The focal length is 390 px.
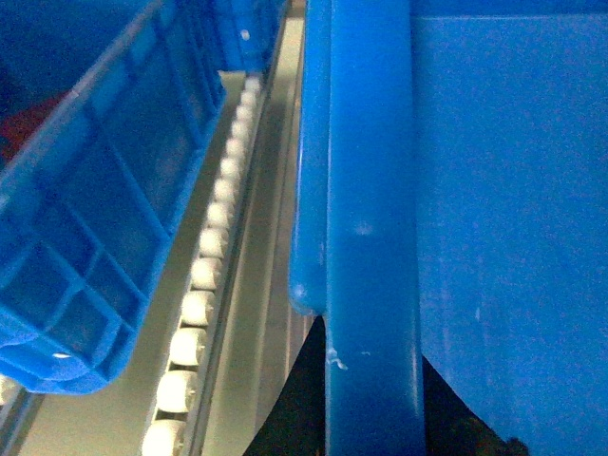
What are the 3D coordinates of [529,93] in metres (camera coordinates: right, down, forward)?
(0.139, -0.092, 0.244)

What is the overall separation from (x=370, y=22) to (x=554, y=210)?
208 mm

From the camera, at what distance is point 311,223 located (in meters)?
0.075

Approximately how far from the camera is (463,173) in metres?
0.236

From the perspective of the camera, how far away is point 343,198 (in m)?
0.066

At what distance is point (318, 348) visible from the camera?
7.5cm

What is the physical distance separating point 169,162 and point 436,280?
0.282 metres

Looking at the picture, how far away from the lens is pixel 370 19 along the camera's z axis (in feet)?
0.240

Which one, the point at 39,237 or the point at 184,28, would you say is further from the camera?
the point at 184,28

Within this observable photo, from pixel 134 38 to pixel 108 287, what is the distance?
19.7cm

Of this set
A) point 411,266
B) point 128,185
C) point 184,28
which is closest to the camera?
point 411,266

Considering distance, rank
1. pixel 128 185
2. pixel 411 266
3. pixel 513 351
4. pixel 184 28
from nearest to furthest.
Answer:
pixel 411 266 → pixel 513 351 → pixel 128 185 → pixel 184 28

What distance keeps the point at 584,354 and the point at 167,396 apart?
0.905 feet

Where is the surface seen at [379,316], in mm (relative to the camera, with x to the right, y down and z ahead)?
(11, 13, 64)

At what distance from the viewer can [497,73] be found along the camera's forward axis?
0.246 m

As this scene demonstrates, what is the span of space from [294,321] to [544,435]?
0.168 meters

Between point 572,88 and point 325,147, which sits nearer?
point 325,147

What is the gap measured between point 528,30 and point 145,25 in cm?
29.3

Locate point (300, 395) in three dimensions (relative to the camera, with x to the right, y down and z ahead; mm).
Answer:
(-2, 28, 67)

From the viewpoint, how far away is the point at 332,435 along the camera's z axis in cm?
6.2

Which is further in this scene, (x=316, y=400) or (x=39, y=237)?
(x=39, y=237)

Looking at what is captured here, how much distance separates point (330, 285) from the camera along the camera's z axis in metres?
0.065

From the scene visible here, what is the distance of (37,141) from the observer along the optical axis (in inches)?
8.40
